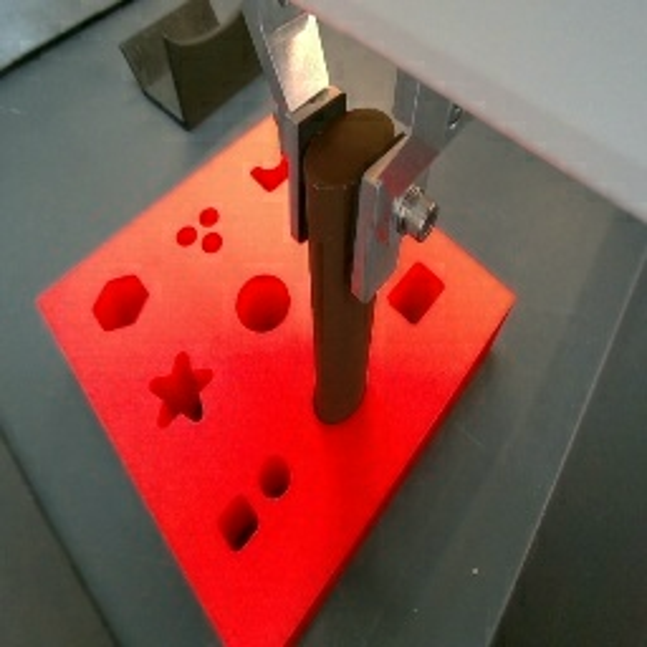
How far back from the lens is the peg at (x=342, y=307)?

6.3 inches

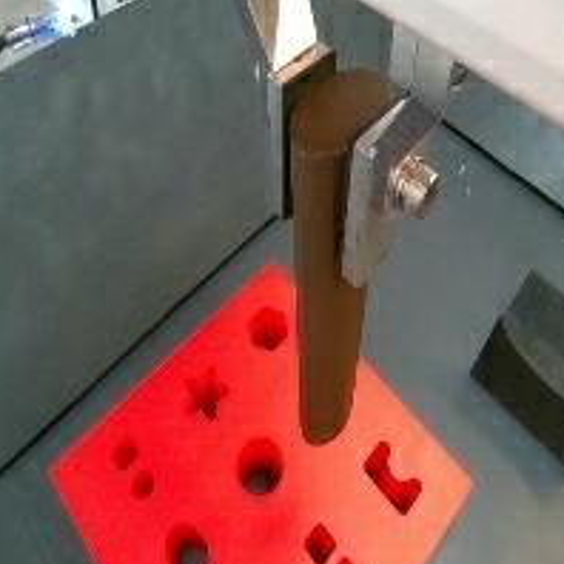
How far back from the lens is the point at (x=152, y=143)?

17.6 inches

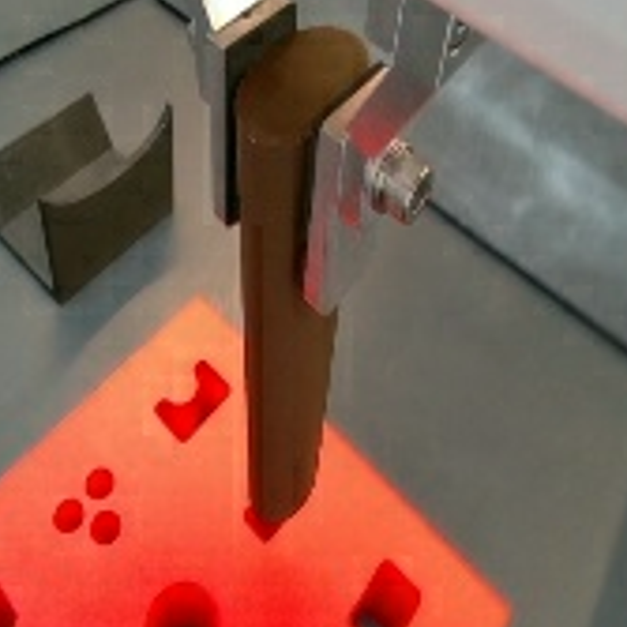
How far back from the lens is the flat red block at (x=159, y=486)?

12.1 inches

